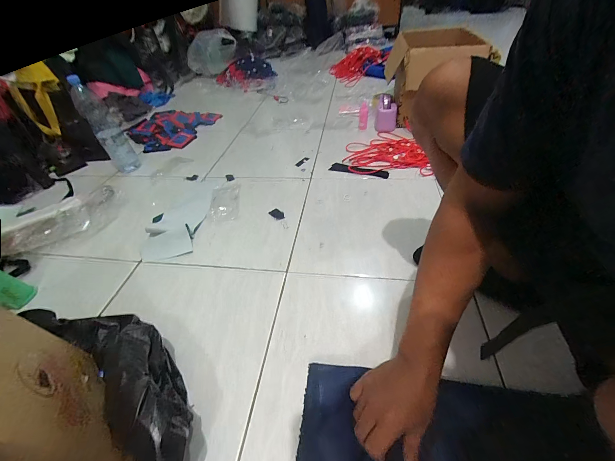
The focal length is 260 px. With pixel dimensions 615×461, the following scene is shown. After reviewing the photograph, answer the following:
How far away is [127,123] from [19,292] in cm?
97.0

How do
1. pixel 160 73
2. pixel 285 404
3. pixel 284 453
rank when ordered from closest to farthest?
pixel 284 453 < pixel 285 404 < pixel 160 73

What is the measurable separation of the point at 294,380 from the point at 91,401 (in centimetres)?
29.7

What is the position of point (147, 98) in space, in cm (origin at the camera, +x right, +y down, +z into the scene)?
(-100.5, -83.3, 164.4)

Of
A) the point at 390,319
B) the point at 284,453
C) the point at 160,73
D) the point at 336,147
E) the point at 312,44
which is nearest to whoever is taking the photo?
the point at 284,453

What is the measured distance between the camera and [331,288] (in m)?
0.575

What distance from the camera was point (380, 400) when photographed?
1.063ft

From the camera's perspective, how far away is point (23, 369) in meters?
0.306

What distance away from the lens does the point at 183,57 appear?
5.219ft

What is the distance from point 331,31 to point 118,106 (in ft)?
5.412

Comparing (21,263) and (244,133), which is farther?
(244,133)

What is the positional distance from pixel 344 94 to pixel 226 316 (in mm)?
1317

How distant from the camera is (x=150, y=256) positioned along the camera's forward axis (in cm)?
69.5

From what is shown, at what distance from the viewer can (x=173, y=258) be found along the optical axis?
68.0 cm

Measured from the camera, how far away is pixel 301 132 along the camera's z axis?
119.1 centimetres

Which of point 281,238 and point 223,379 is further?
point 281,238

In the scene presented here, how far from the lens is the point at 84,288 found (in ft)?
2.102

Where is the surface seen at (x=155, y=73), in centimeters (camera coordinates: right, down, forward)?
(-86.3, -89.1, 148.1)

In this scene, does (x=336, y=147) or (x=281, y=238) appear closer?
(x=281, y=238)

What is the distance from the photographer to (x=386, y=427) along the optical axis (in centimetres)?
30.7

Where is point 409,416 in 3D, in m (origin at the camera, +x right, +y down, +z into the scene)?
(0.119, 0.216, 0.304)

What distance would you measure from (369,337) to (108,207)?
82.6cm

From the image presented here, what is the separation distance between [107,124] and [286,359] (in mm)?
997
